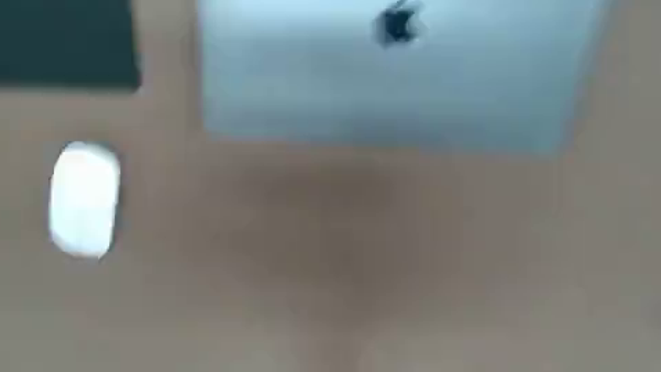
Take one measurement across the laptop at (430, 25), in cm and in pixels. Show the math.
Physical size: about 31.2 cm
Opposite edges: (199, 25), (602, 25)
Apparent size = 602 - 199 = 403 px
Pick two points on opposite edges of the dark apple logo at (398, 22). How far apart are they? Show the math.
Physical size: about 3.0 cm
Opposite edges: (398, 2), (398, 43)
Apparent size = 43 - 2 = 41 px
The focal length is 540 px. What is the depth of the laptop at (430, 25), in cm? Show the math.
Depth = focal length * physical size / apparent size = 540 * 31.2 / 403 = 41.8 cm
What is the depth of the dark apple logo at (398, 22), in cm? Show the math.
Depth = focal length * physical size / apparent size = 540 * 3.0 / 41 = 39.5 cm
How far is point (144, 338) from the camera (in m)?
0.588
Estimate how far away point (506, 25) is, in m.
0.409
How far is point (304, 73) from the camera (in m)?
0.434
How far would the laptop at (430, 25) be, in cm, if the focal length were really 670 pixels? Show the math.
Depth = focal length * physical size / apparent size = 670 * 31.2 / 403 = 51.9 cm
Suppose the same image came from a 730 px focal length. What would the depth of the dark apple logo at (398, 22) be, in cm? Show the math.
Depth = focal length * physical size / apparent size = 730 * 3.0 / 41 = 53.4 cm
